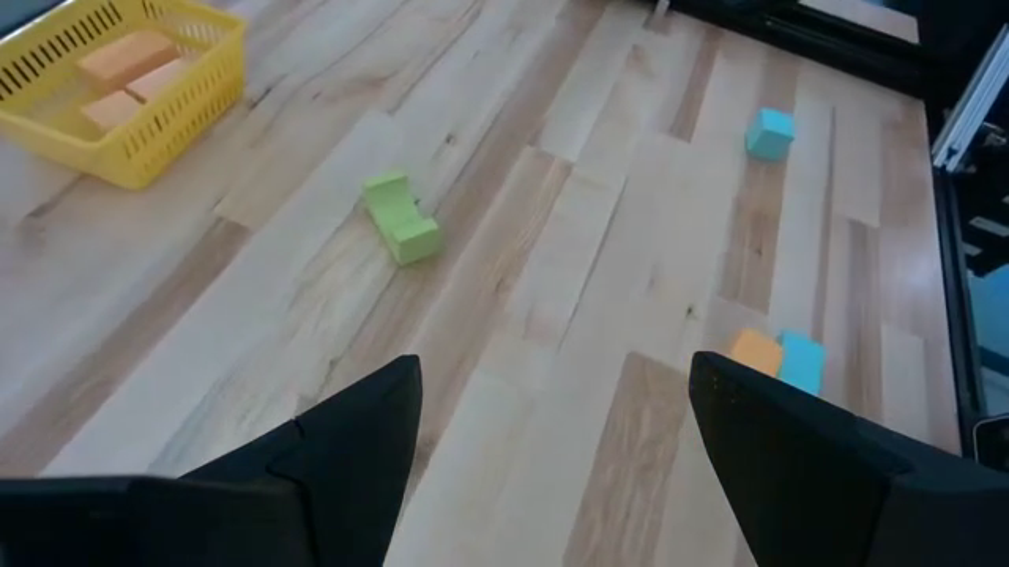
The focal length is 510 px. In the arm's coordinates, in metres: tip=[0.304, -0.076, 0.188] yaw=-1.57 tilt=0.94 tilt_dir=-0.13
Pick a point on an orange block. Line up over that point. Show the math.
Orange block: at (759, 353)
Going straight down, the gripper lands at: (463, 523)
Offset right in the picture ≈ 0.178 m
Offset up in the picture ≈ 0.098 m
Picture right, in the arm's axes = (cos(yaw), sin(yaw)) = (cos(-1.57), sin(-1.57)) = (0.001, -1.000)
Picture up, in the arm's axes = (-sin(yaw), cos(yaw)) = (1.000, 0.001)
Move = offset right · picture right + offset up · picture up = 0.178 · (0.001, -1.000) + 0.098 · (1.000, 0.001) = (0.098, -0.178) m
New position = tip + move = (0.304, -0.076) + (0.098, -0.178) = (0.402, -0.254) m
Distance to move = √(0.098² + (-0.178)²) = 0.203 m
Lined up before the move (within 0.02 m)? 0.203 ≥ 0.02, so no
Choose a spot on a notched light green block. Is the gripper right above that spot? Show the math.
Notched light green block: at (412, 233)
Going straight down, the gripper lands at: (463, 523)
Offset right in the picture ≈ -0.045 m
Offset up in the picture ≈ 0.168 m
Picture right, in the arm's axes = (cos(yaw), sin(yaw)) = (cos(-1.57), sin(-1.57)) = (0.001, -1.000)
Picture up, in the arm's axes = (-sin(yaw), cos(yaw)) = (1.000, 0.001)
Move = offset right · picture right + offset up · picture up = -0.045 · (0.001, -1.000) + 0.168 · (1.000, 0.001) = (0.168, 0.045) m
New position = tip + move = (0.304, -0.076) + (0.168, 0.045) = (0.472, -0.031) m
Distance to move = √(0.168² + 0.045²) = 0.174 m
Lined up (within 0.02 m)? 0.174 ≥ 0.02, so no
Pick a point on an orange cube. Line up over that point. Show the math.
Orange cube: at (114, 109)
Going straight down, the gripper lands at: (463, 523)
Offset right in the picture ≈ -0.256 m
Offset up in the picture ≈ 0.246 m
Picture right, in the arm's axes = (cos(yaw), sin(yaw)) = (cos(-1.57), sin(-1.57)) = (0.001, -1.000)
Picture up, in the arm's axes = (-sin(yaw), cos(yaw)) = (1.000, 0.001)
Move = offset right · picture right + offset up · picture up = -0.256 · (0.001, -1.000) + 0.246 · (1.000, 0.001) = (0.246, 0.256) m
New position = tip + move = (0.304, -0.076) + (0.246, 0.256) = (0.550, 0.180) m
Distance to move = √(0.246² + 0.256²) = 0.355 m
Lined up before the move (within 0.02 m)? 0.355 ≥ 0.02, so no
